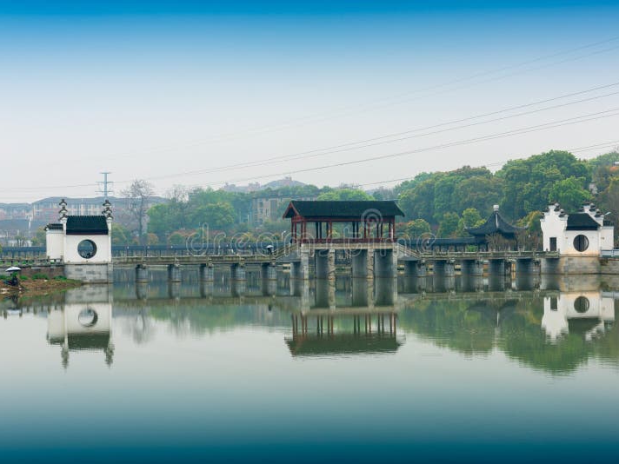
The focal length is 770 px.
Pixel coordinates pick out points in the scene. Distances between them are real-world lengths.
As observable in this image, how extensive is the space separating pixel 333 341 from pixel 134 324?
1179 cm

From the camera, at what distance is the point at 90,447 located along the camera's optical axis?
55.6 ft

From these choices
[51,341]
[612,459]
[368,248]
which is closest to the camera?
[612,459]

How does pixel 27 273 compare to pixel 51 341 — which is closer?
pixel 51 341

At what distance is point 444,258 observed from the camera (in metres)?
73.2

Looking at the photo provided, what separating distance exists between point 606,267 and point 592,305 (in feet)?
94.4

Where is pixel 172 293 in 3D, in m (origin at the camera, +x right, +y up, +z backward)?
(-10.40, -4.66, -58.58)

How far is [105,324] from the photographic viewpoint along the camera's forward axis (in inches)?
1505

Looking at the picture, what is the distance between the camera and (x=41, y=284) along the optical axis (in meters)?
57.2

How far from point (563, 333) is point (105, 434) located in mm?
22334

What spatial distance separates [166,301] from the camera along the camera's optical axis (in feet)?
170

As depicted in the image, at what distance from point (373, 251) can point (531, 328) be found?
112ft

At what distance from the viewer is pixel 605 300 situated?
49.0 meters

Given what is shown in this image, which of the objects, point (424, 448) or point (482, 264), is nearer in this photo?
point (424, 448)

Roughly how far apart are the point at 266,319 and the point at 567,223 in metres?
43.4

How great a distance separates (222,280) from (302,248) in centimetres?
1350

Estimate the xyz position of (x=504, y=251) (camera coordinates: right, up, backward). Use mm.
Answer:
(19192, -1925, -75496)

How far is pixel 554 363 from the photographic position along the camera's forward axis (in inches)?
1016

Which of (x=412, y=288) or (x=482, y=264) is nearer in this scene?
(x=412, y=288)

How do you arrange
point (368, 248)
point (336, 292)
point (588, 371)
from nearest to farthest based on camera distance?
point (588, 371) → point (336, 292) → point (368, 248)

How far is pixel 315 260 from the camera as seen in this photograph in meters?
71.7

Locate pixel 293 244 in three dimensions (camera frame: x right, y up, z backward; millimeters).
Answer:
(-1439, -1131, -68956)

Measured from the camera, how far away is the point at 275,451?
16.5 metres
